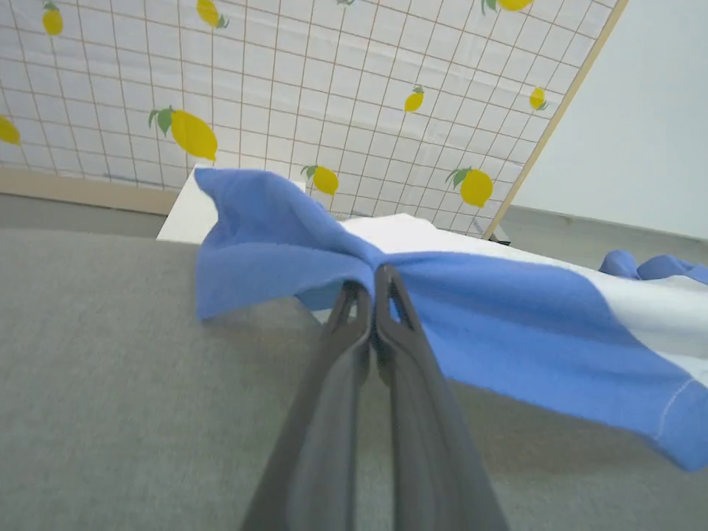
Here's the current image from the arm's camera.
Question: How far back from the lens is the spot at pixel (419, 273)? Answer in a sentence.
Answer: The distance between the lens and the spot at pixel (419, 273) is 13.8 centimeters.

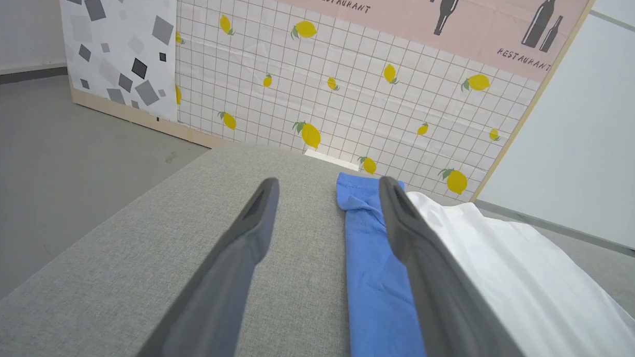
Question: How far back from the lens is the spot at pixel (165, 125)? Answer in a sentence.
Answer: The distance between the lens and the spot at pixel (165, 125) is 110.4 centimeters.

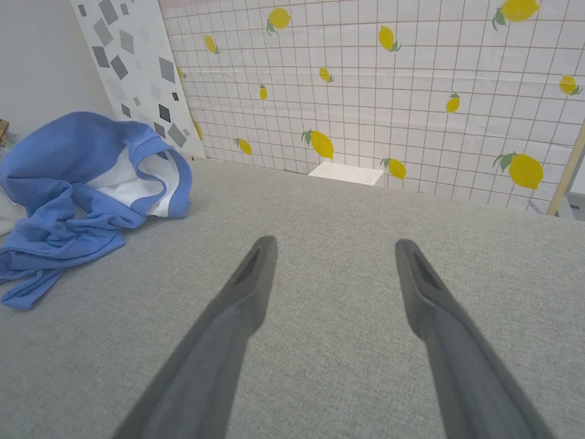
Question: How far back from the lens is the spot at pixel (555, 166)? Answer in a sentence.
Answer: The distance between the lens and the spot at pixel (555, 166) is 65.2 centimeters.

